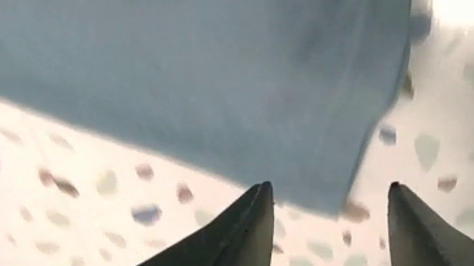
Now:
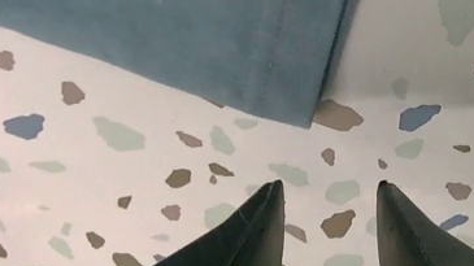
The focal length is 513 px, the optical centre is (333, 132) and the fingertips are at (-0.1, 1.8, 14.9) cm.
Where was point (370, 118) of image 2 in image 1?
[375, 215]
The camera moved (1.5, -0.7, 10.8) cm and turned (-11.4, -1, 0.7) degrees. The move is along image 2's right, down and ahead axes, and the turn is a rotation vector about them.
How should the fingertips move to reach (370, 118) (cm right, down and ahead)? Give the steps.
In image 1: (375, 215)
Lens distortion: small, but the parallax is too slight for a reliable depth
Depth by eye ≈ 17.7 cm
Right of the camera = (x - centre x) * depth / focal length = (370 - 333) * 17.7 / 513 = 1.3 cm
Down from the camera = (y - centre y) * depth / focal length = (118 - 132) * 17.7 / 513 = -0.5 cm
From the fingertips = (right, down, depth) - fingertips = (1.3, -0.5, 17.7) - (-0.1, 1.8, 14.9) = (1.4, -2.3, 2.8) cm
Is that point where the fingertips would close? no
